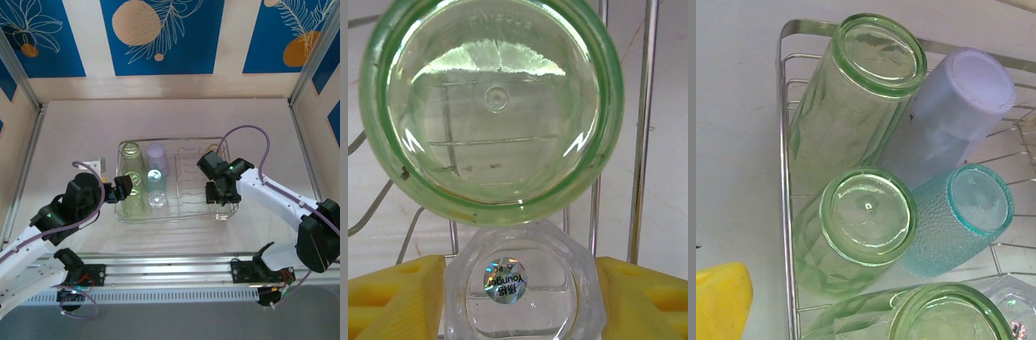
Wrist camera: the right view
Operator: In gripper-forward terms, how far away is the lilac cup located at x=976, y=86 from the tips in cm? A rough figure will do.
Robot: Roughly 16 centimetres.
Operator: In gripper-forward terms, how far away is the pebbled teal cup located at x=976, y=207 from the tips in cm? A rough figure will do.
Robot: Roughly 11 centimetres.
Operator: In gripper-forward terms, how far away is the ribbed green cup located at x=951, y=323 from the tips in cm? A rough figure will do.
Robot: Roughly 2 centimetres.
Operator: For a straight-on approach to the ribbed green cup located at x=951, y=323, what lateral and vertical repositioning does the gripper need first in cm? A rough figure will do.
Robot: 2 centimetres to the right and 5 centimetres down in the gripper's own frame.
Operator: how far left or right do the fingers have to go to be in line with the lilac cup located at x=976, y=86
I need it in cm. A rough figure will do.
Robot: Roughly 5 centimetres to the right for the lilac cup located at x=976, y=86.
